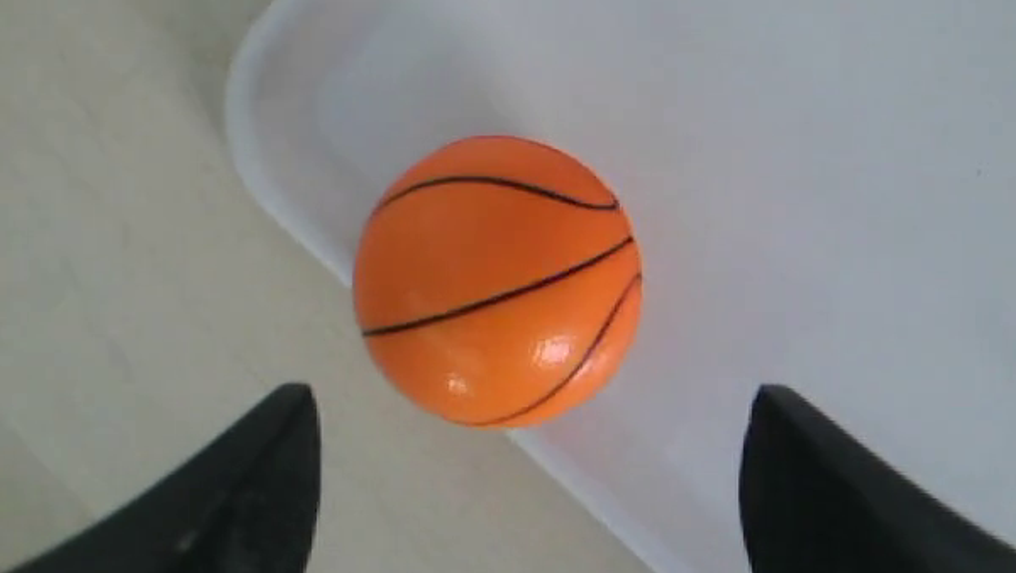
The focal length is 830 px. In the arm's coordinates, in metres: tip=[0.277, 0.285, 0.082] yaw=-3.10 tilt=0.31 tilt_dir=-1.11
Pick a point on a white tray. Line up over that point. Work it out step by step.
White tray: at (815, 58)
Going straight down, the gripper lands at: (554, 392)
Offset right in the picture ≈ 0.054 m
Offset up in the picture ≈ 0.065 m
Picture right, in the arm's axes = (cos(yaw), sin(yaw)) = (cos(-3.10), sin(-3.10)) = (-0.999, -0.042)
Picture up, in the arm's axes = (-sin(yaw), cos(yaw)) = (0.042, -0.999)
Move = offset right × picture right + offset up × picture up = 0.054 × (-0.999, -0.042) + 0.065 × (0.042, -0.999) = (-0.051, -0.067) m
Goal = tip + move = (0.277, 0.285) + (-0.051, -0.067) = (0.226, 0.218) m
Distance to move = √((-0.051)² + (-0.067)²) = 0.084 m
Lined up to begin with (within 0.02 m)? 0.084 ≥ 0.02, so no
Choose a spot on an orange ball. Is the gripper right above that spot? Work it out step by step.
Orange ball: at (498, 265)
Going straight down, the gripper lands at: (554, 392)
Offset right in the picture ≈ -0.009 m
Offset up in the picture ≈ 0.022 m
Picture right, in the arm's axes = (cos(yaw), sin(yaw)) = (cos(-3.10), sin(-3.10)) = (-0.999, -0.042)
Picture up, in the arm's axes = (-sin(yaw), cos(yaw)) = (0.042, -0.999)
Move = offset right × picture right + offset up × picture up = -0.009 × (-0.999, -0.042) + 0.022 × (0.042, -0.999) = (0.010, -0.022) m
Goal = tip + move = (0.277, 0.285) + (0.010, -0.022) = (0.287, 0.263) m
Distance to move = √(0.010² + (-0.022)²) = 0.024 m
Lined up (within 0.02 m)? 0.024 ≥ 0.02, so no
